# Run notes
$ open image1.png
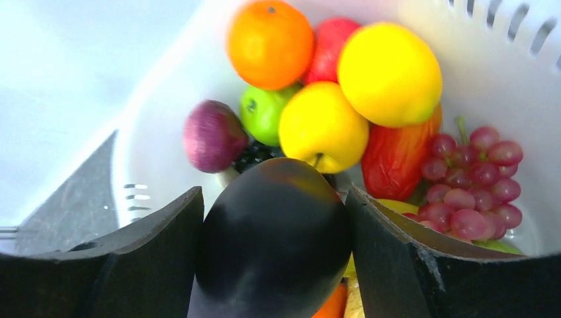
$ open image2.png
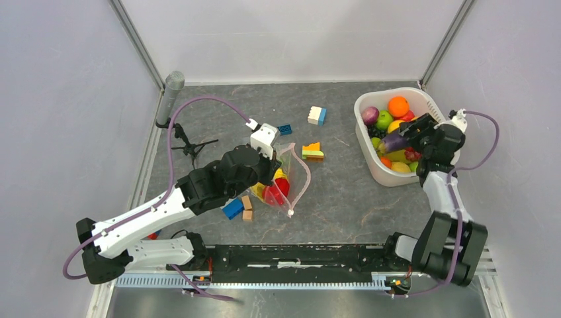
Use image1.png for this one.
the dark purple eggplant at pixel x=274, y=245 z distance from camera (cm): 11.2
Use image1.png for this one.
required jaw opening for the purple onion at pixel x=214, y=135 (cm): 6.2
